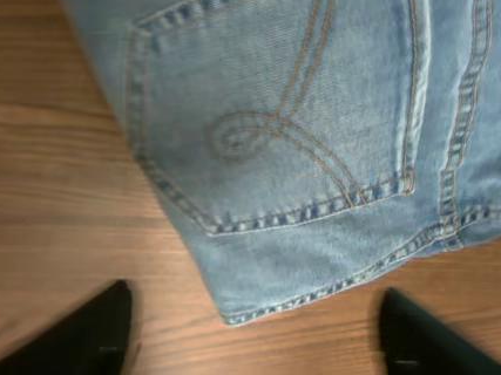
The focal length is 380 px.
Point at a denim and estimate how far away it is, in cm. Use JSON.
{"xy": [363, 95], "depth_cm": 23.1}
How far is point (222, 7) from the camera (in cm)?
19.5
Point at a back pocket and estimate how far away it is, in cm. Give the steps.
Location: (278, 63)
Edges: (126, 108), (426, 75)
Span in pixels = √((426 − 126)² + (108 − 75)²) = 302 px
Real span ≈ 17.8 cm
Distance = focal length × real span ÷ span in pixels = 380 × 17.8 ÷ 302 = 22.4 cm
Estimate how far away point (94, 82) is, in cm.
20.2
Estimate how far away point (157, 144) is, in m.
0.225
